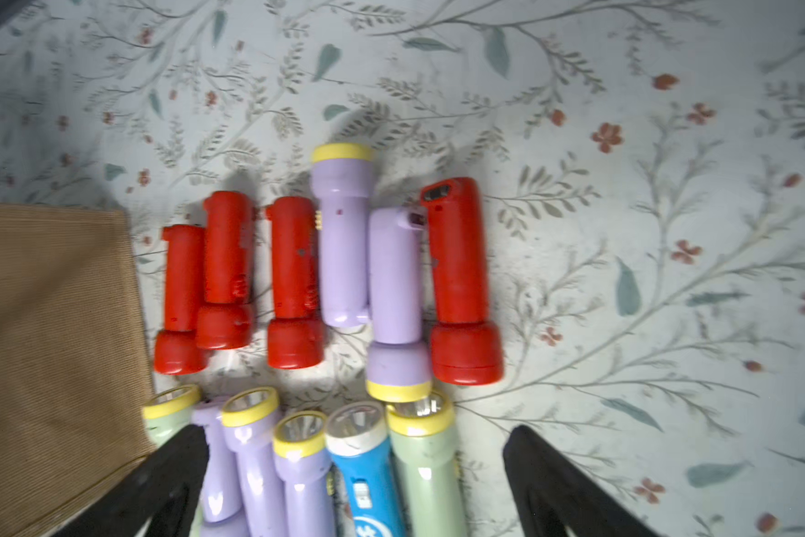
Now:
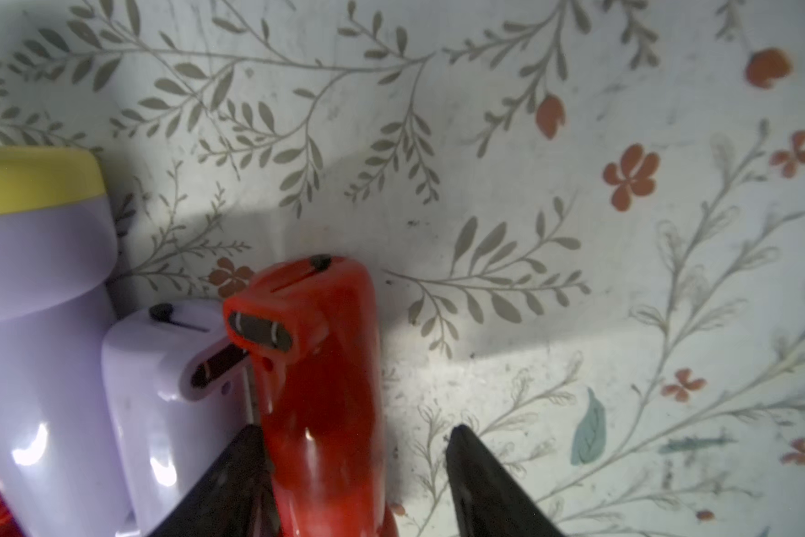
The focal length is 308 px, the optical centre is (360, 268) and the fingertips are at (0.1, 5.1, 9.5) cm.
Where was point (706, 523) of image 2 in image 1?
[758, 374]
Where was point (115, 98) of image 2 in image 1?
[375, 138]
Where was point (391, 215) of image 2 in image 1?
[486, 169]
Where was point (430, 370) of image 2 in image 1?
[512, 249]
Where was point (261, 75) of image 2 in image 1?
[430, 122]
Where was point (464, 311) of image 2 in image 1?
[528, 213]
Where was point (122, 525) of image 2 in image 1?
[360, 311]
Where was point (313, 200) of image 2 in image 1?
[450, 167]
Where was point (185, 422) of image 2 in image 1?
[407, 236]
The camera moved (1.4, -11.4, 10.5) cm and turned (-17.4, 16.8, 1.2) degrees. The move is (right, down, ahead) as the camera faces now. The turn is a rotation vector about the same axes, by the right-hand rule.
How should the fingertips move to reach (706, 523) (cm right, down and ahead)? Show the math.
Same point in image 1: (758, 374)
Lens distortion: small
Corrected for the turn = (758, 374) rotated by (17.4, -16.8, -1.2) degrees = (570, 258)
Disparity in y = 258 - 523 = -265 px
Pixels from centre = 258 - 268 = -10 px
Depth = (focal length * move down - pixels from centre * move ahead) / disparity = (308 * (-11.4) - (-10) * 10.5) / (-265) = (-3511.2 - (-105)) / (-265) = -3406.2 / (-265) = 12.9 cm
Right of the camera ~ 14.5 cm
Down from the camera ~ 10.0 cm
From the fingertips = (right, down, depth) - fingertips = (14.5, 10.0, 12.9) - (0.1, 5.1, 9.5) = (14.4, 4.9, 3.4) cm
If I closed now, would that point be between the fingertips? no
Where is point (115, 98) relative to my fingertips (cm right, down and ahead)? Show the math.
Same point in image 1: (375, 138)
Lens distortion: small
Corrected for the turn = (375, 138) rotated by (17.4, -16.8, -1.2) degrees = (271, -1)
Disparity in x = 271 - 115 = 156 px
Pixels from centre = 271 - 360 = -89 px
Depth = (focal length * move right - pixels from centre * move ahead) / disparity = (308 * 1.4 - (-89) * 10.5) / 156 = (431.2 - (-934.5)) / 156 = 1365.7 / 156 = 8.8 cm
Right of the camera ~ -7.1 cm
Down from the camera ~ -4.5 cm
From the fingertips = (right, down, depth) - fingertips = (-7.1, -4.5, 8.8) - (0.1, 5.1, 9.5) = (-7.2, -9.6, -0.7) cm
If I closed now, would that point be between the fingertips? no
